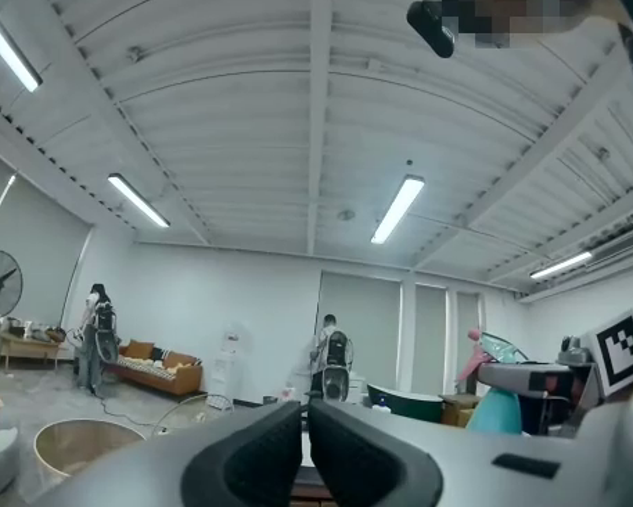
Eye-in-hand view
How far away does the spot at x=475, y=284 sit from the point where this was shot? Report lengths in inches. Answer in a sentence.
The z-distance from the camera to the spot at x=475, y=284 is 146.5 inches.
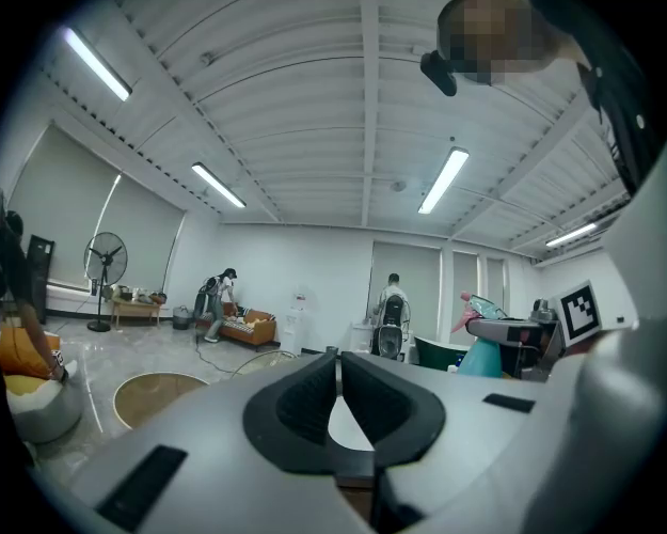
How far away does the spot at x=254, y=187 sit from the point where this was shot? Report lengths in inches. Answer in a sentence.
The z-distance from the camera to the spot at x=254, y=187 is 94.4 inches.
